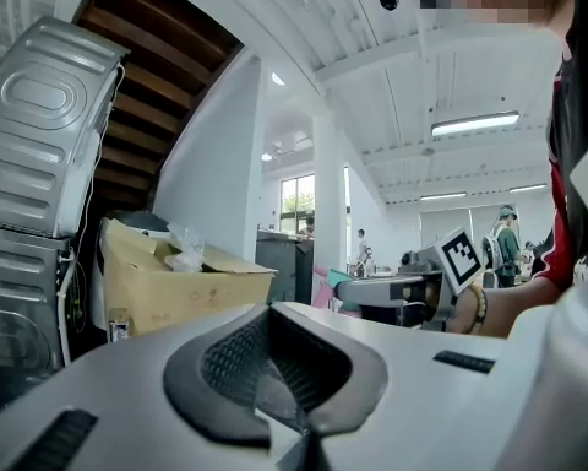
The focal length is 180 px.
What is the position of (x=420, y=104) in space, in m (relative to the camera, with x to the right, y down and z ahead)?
(1.647, -1.546, 1.797)

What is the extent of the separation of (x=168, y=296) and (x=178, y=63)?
1.680 metres

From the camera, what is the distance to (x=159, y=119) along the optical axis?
4.004ft

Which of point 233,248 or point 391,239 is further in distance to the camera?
point 391,239

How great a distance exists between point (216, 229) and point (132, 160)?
1.441 m

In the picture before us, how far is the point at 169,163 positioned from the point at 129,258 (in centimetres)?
198.6

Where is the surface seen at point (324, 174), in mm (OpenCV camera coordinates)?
(300, -580, 1734)

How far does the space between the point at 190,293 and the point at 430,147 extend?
121.91 inches

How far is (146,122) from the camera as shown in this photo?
1.163 m

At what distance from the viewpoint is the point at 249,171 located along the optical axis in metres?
1.003

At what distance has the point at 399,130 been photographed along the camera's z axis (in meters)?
2.382

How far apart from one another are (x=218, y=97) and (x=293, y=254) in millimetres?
1646

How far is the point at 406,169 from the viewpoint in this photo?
143.12 inches

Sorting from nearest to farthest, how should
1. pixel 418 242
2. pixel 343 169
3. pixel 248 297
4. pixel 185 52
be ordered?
pixel 248 297, pixel 185 52, pixel 343 169, pixel 418 242

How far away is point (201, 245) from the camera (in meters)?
0.653

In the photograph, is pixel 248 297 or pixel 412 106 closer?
pixel 248 297

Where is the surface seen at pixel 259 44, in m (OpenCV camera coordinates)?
(-0.203, -1.424, 0.953)

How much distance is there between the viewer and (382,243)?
559.3 cm

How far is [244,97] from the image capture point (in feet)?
3.742

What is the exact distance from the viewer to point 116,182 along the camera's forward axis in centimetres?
143.3

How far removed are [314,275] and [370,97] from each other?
2.095 m

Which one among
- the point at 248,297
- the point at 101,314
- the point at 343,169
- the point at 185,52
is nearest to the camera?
the point at 248,297

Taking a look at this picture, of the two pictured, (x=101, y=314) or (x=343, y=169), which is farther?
(x=343, y=169)
